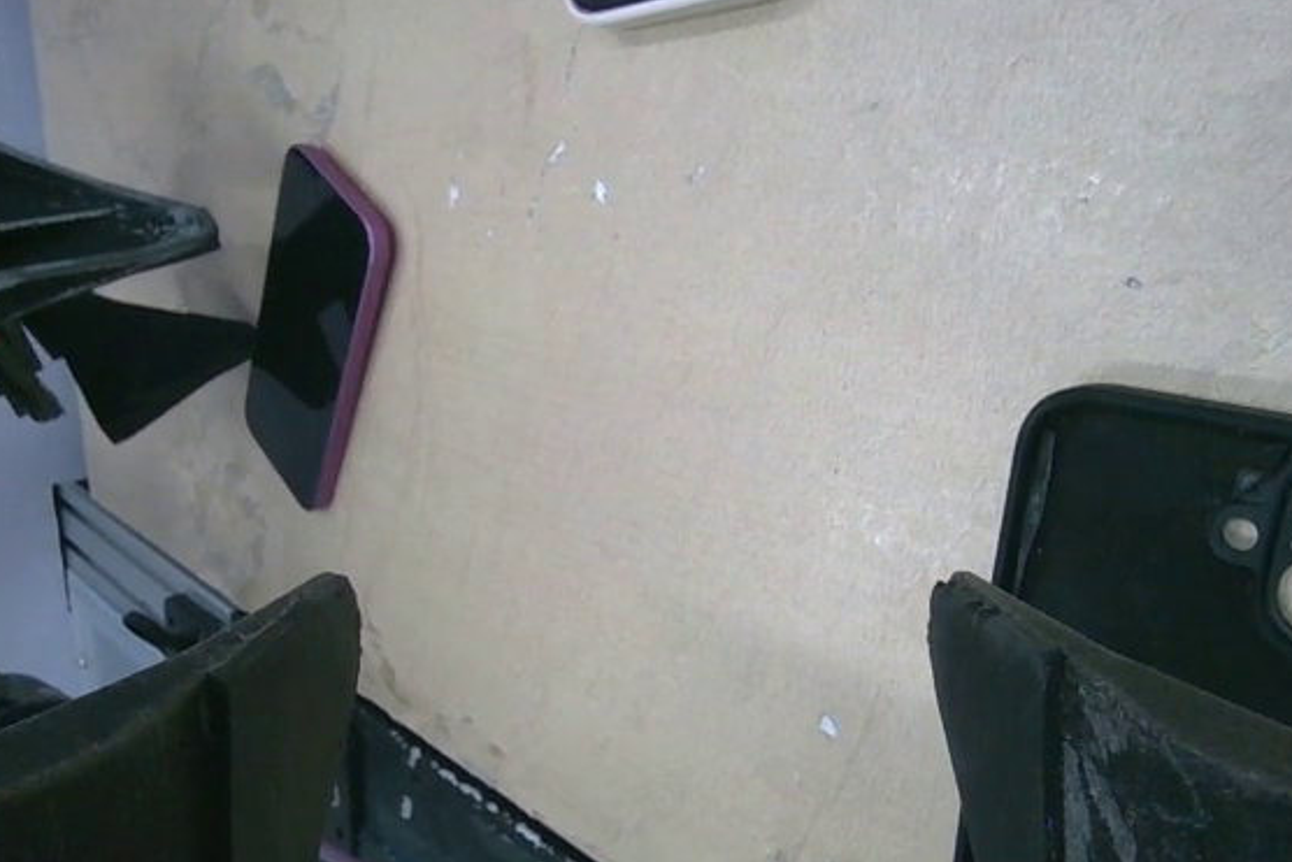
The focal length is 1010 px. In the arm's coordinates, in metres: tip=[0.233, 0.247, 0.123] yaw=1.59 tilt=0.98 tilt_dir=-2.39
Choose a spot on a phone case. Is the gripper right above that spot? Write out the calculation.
Phone case: at (1211, 556)
Going straight down, the gripper lands at: (998, 477)
Error right in the picture ~ 0.047 m
Error up in the picture ~ -0.008 m
Picture right, in the arm's axes = (cos(yaw), sin(yaw)) = (cos(1.59), sin(1.59)) = (-0.019, 1.000)
Picture up, in the arm's axes = (-sin(yaw), cos(yaw)) = (-1.000, -0.019)
Move = error right * picture right + error up * picture up = 0.047 * (-0.019, 1.000) + (-0.008) * (-1.000, -0.019) = (0.007, 0.047) m
New position = tip + move = (0.233, 0.247) + (0.007, 0.047) = (0.240, 0.294) m
Distance to move = sqrt(0.007**2 + 0.047**2) = 0.048 m
Lined up (within 0.02 m)? 0.048 >= 0.02, so no
